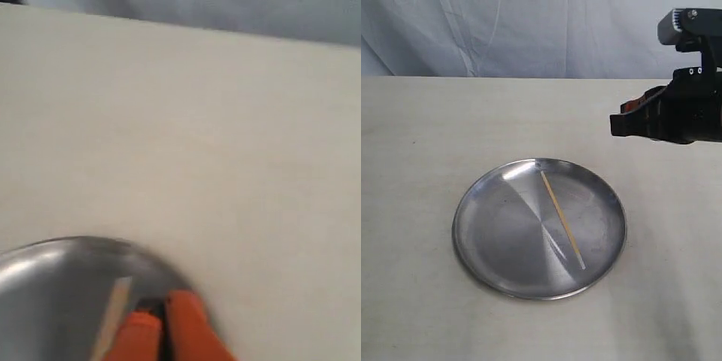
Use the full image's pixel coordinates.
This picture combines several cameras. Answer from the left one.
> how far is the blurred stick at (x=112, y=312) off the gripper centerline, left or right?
Left 0.035 m
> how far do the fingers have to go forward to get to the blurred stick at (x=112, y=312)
0.204 m
